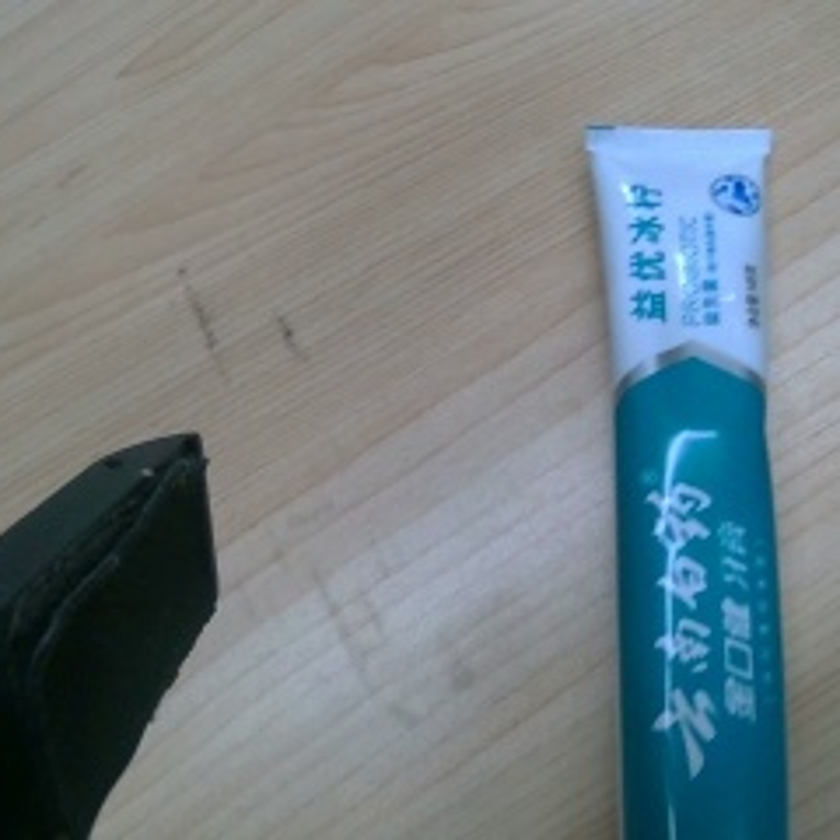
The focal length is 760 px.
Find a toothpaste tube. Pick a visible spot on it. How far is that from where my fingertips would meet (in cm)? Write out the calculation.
Where the fingertips would meet: pixel (534, 470), depth ≈ 11.4 cm
Toothpaste tube: pixel (677, 180), depth ≈ 18.5 cm
Ahead = object depth - fingertip depth = 18.5 - 11.4 = 7.1 cm
Right of the fingertips ≈ 4.1 cm
Down from the fingertips ≈ -6.6 cm
Straight-line distance = √(ahead² + right² + down²) = √(7.1² + 4.1² + (-6.6)²) = 10.5 cm
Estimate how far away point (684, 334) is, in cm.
17.0
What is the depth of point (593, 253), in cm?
19.9
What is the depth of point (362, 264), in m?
0.212
